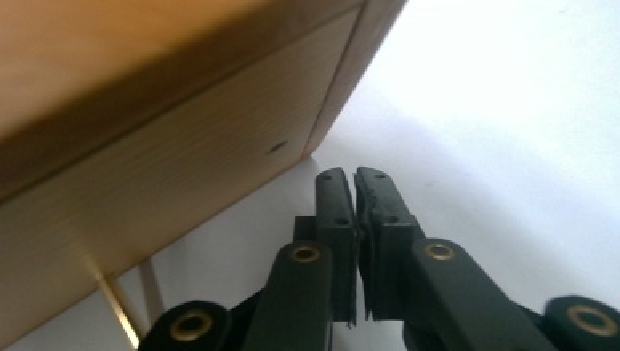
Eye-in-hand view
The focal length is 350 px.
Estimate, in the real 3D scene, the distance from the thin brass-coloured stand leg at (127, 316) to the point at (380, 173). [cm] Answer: Approximately 11 cm.
